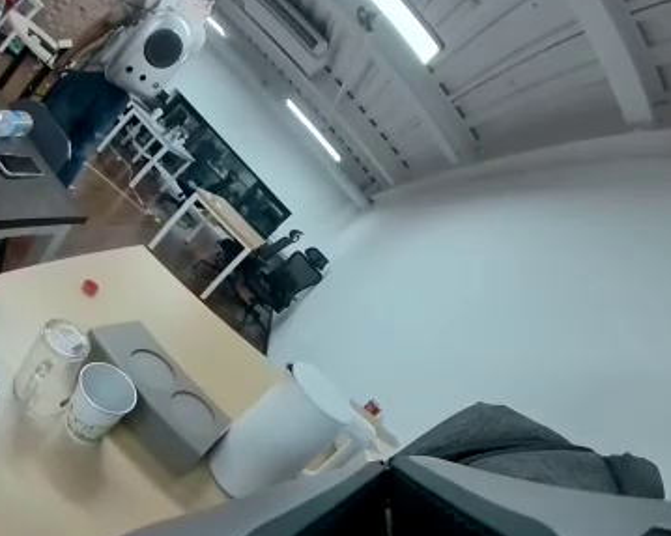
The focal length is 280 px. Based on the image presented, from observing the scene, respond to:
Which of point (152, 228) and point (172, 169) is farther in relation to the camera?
point (172, 169)

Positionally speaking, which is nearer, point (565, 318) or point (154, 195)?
point (565, 318)

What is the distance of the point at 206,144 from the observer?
14.538 feet

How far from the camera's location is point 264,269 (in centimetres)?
348.9

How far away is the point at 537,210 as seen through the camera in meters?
1.255

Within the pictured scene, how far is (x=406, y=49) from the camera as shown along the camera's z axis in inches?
87.34

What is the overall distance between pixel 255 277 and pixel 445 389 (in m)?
2.724

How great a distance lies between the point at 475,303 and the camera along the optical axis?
1.094m

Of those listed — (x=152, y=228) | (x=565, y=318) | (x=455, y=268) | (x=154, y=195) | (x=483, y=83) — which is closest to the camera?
(x=565, y=318)

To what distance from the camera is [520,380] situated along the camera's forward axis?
673 millimetres

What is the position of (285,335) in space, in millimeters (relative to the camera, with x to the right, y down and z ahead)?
(-518, 665, 2798)

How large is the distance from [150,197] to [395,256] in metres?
3.474

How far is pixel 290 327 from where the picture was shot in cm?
281.1

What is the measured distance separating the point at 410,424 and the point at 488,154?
2315mm

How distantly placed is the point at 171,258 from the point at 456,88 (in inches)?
125.23

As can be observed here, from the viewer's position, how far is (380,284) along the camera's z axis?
199.8cm

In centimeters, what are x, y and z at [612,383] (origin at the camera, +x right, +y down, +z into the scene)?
(67.2, 26.7, 45.1)
